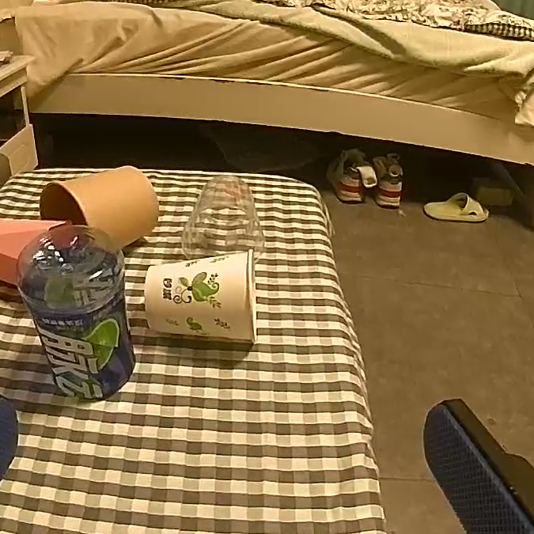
In the camera's image, would moving the brown paper cup seen at <115, 202> straight to the right head it toward the white printed cup seen at <204, 295>?
yes

Would the brown paper cup seen at <115, 202> mostly fit inside a crop of the image's left half?
yes

